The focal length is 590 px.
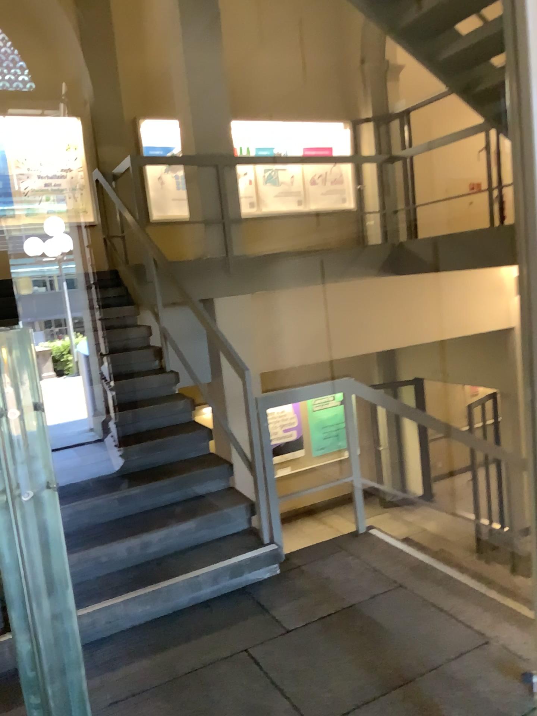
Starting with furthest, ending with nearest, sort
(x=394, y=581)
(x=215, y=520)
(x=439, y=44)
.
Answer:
(x=215, y=520) > (x=394, y=581) > (x=439, y=44)

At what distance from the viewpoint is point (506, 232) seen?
2400 millimetres

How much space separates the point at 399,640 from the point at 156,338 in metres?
2.75

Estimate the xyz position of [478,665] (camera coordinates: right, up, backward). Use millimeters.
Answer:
(817, -1222, -2297)

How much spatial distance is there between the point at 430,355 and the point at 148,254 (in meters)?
2.34

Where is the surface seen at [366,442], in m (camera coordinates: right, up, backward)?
(0.57, -0.53, -3.41)

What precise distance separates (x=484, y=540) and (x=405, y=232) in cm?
145

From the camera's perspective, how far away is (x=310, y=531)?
3609mm

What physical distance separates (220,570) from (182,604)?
0.25m

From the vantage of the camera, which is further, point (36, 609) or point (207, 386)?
point (207, 386)

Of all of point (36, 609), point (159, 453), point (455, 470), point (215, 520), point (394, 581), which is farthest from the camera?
point (159, 453)

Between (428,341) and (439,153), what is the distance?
0.84 meters

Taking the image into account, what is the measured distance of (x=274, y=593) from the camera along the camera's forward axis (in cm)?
301

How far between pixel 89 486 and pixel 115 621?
0.88 metres

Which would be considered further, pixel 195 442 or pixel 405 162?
pixel 195 442

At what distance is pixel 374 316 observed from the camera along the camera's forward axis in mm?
3057

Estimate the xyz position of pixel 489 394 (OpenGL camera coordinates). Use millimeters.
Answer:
(950, -189, -2535)

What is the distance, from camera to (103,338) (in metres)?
4.73

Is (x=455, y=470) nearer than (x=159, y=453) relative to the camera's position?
Yes

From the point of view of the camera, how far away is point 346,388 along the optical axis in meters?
3.33

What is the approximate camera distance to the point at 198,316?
356 cm

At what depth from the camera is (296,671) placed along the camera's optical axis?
237 cm

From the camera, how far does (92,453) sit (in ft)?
12.0
